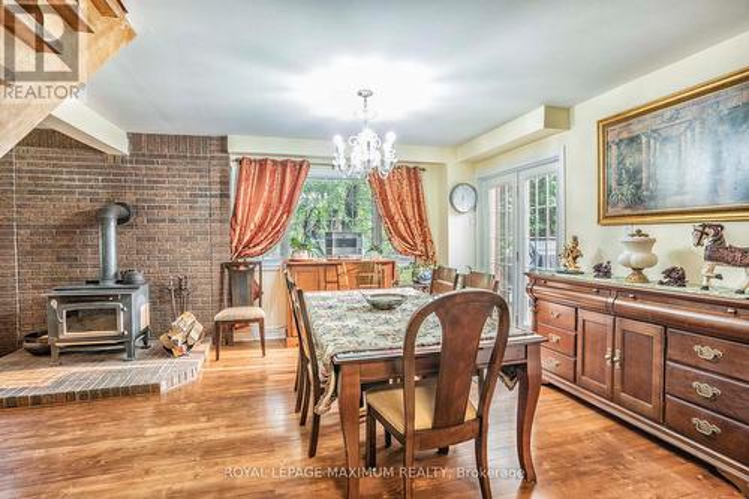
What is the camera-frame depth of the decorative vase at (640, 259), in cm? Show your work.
Edges: (638, 228), (638, 283)
True size across the line of sight ≈ 36.1 cm
Size in pixels = 283 - 228 = 55 px
Focal length ≈ 410 px
Depth = focal length × true size / size in pixels = 410 × 36.1 / 55 = 269.1 cm
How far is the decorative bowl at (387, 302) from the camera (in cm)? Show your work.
Edges: (365, 298), (405, 298)
True size across the line of sight ≈ 25.0 cm
Size in pixels = 405 - 365 = 40 px
Depth = focal length × true size / size in pixels = 410 × 25.0 / 40 = 256.2 cm
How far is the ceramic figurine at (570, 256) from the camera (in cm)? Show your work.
Edges: (574, 234), (572, 273)
True size across the line of sight ≈ 32.4 cm
Size in pixels = √((574 - 572)² + (273 - 234)²) = 39 px
Depth = focal length × true size / size in pixels = 410 × 32.4 / 39 = 340.6 cm
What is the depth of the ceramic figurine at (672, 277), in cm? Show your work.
Edges: (658, 281), (687, 281)
True size across the line of sight ≈ 17.2 cm
Size in pixels = 687 - 658 = 29 px
Depth = focal length × true size / size in pixels = 410 × 17.2 / 29 = 243.2 cm
